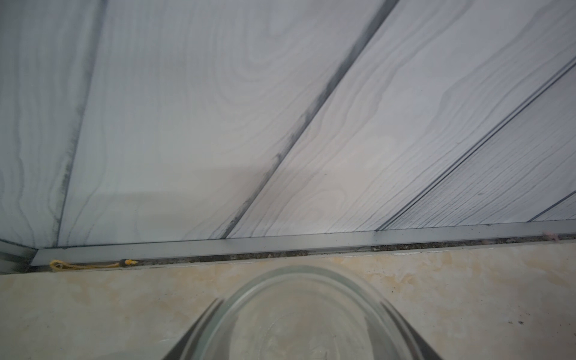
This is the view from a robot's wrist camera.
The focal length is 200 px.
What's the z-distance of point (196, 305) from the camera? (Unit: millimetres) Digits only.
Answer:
235
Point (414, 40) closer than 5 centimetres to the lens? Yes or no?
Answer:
No
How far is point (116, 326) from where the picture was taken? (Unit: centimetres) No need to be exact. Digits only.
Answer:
22
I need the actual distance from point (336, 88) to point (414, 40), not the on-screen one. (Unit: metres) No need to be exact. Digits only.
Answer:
0.05
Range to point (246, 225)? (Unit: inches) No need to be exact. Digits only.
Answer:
10
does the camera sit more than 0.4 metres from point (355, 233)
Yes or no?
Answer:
No
